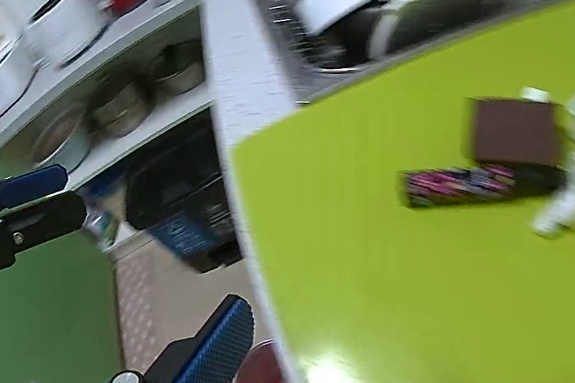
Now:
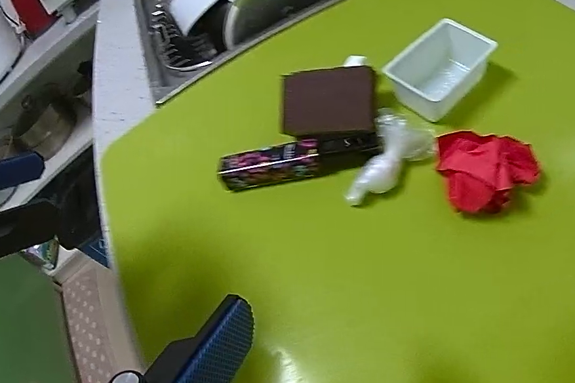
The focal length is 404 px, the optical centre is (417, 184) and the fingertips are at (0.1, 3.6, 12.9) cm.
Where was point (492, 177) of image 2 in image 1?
out of view
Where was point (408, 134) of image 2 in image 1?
out of view
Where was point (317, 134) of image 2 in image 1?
[507, 162]
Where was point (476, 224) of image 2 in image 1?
out of view
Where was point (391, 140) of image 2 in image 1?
out of view
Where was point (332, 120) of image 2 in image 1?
[522, 150]
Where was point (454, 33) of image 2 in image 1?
out of view
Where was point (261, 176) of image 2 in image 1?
[447, 196]
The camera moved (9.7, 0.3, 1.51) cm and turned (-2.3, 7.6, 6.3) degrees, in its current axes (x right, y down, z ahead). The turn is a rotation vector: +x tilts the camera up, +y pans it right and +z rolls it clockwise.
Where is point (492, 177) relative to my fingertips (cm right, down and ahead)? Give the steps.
Match in image 1: out of view, so can't triangulate
Depth ≈ 23.0 cm
Right of the camera = (x - centre x) · depth / focal length = (492 - 417) · 23.0 / 404 = 4.3 cm
Down from the camera = (y - centre y) · depth / focal length = (177 - 184) · 23.0 / 404 = -0.4 cm
From the fingertips = (right, down, depth) - fingertips = (4.3, -0.4, 23.0) - (0.1, 3.6, 12.9) = (4.2, -4.0, 10.1) cm
Is that point where the fingertips would close? no
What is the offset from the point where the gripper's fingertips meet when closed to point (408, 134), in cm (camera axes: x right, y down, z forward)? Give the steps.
Match in image 1: out of view, so can't triangulate
Depth ≈ 27.0 cm
Right of the camera = (x - centre x) · depth / focal length = (408 - 417) · 27.0 / 404 = -0.6 cm
Down from the camera = (y - centre y) · depth / focal length = (134 - 184) · 27.0 / 404 = -3.3 cm
From the fingertips = (right, down, depth) - fingertips = (-0.6, -3.3, 27.0) - (0.1, 3.6, 12.9) = (-0.7, -6.9, 14.1) cm
Is that point where the fingertips would close? no
